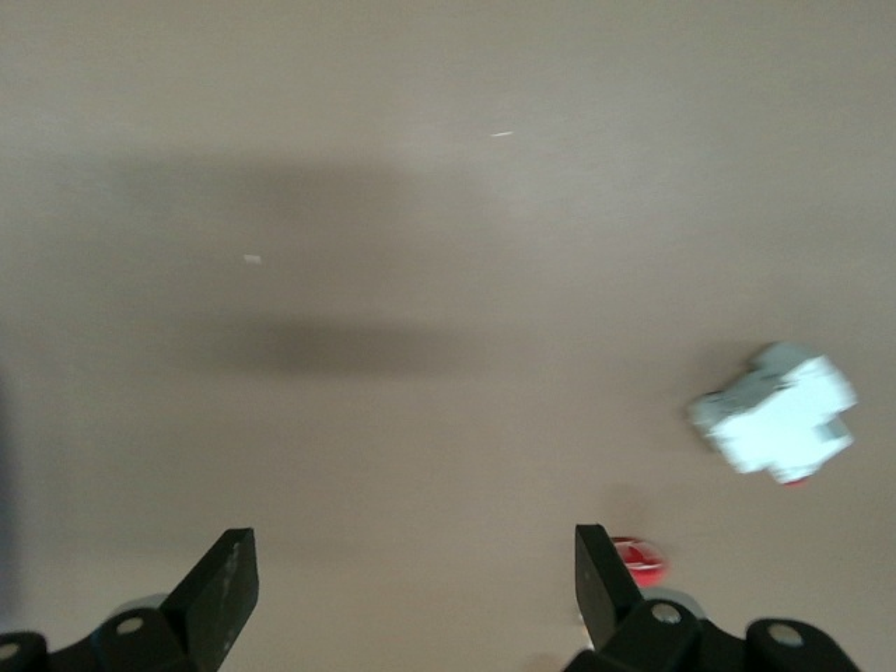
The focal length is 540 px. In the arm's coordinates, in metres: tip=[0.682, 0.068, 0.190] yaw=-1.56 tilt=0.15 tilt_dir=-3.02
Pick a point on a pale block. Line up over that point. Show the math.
Pale block: pixel (776, 412)
Where the gripper would land: (426, 354)
Offset right in the picture ≈ 0.216 m
Offset up in the picture ≈ -0.032 m
Picture right, in the arm's axes = (cos(yaw), sin(yaw)) = (cos(-1.56), sin(-1.56)) = (0.011, -1.000)
Picture up, in the arm's axes = (-sin(yaw), cos(yaw)) = (1.000, 0.011)
Move = offset right × picture right + offset up × picture up = 0.216 × (0.011, -1.000) + (-0.032) × (1.000, 0.011) = (-0.030, -0.216) m
Goal = tip + move = (0.682, 0.068) + (-0.030, -0.216) = (0.652, -0.148) m
Length of the move = √((-0.030)² + (-0.216)²) = 0.218 m
Lined up before moving (within 0.02 m)? 0.218 ≥ 0.02, so no
